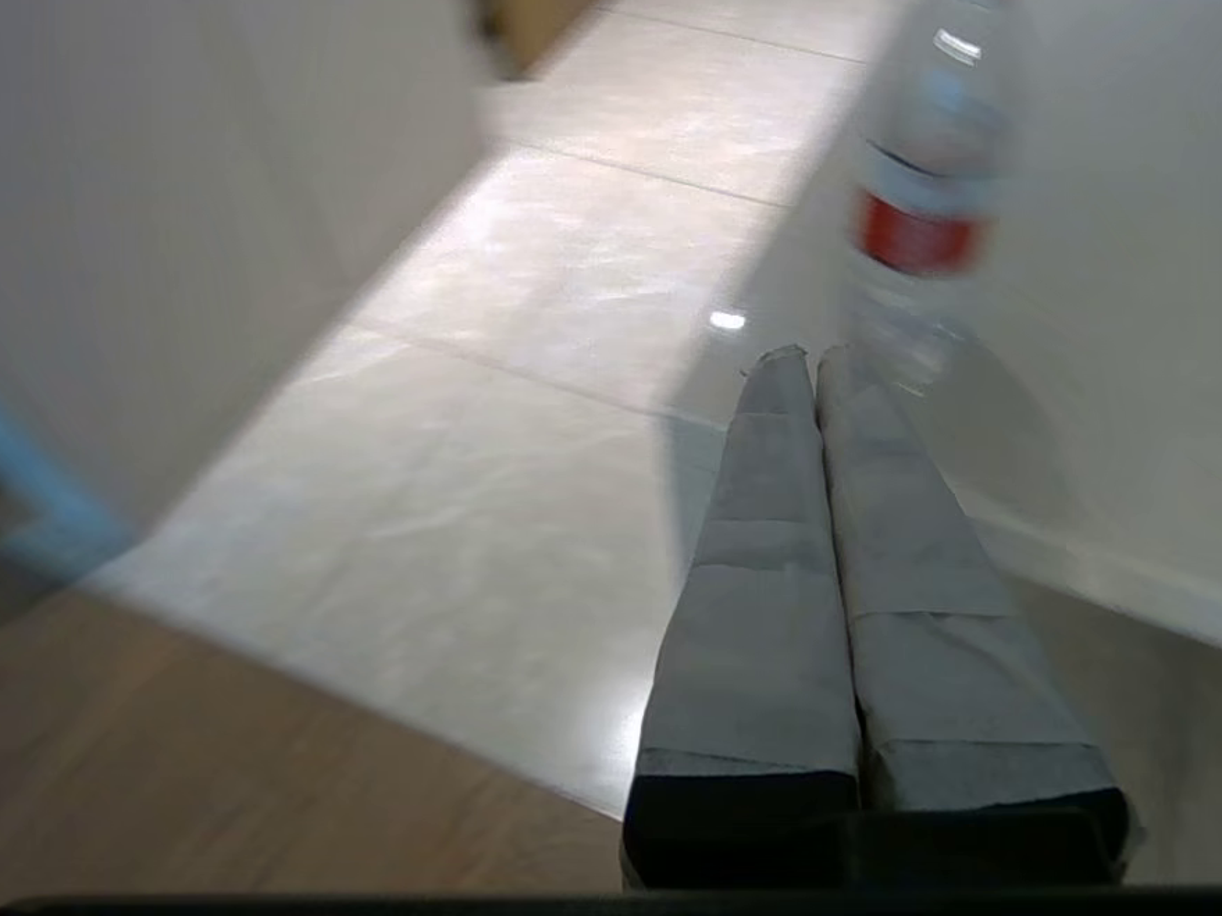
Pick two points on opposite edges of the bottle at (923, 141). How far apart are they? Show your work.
True size ≈ 6.2 cm
Edge pixels: (864, 127), (1006, 161)
Size in the image = sqrt((1006 - 864)^2 + (161 - 127)^2) = 146 px
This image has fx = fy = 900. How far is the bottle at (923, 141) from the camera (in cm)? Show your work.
Distance from the camera = focal length * true size / size in the image = 900 * 6.2 / 146 = 38.2 cm
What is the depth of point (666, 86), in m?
2.329
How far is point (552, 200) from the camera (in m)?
2.038
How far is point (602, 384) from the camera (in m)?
1.689
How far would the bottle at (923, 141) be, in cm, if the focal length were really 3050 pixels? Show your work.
Distance from the camera = focal length * true size / size in the image = 3050 * 6.2 / 146 = 129.5 cm
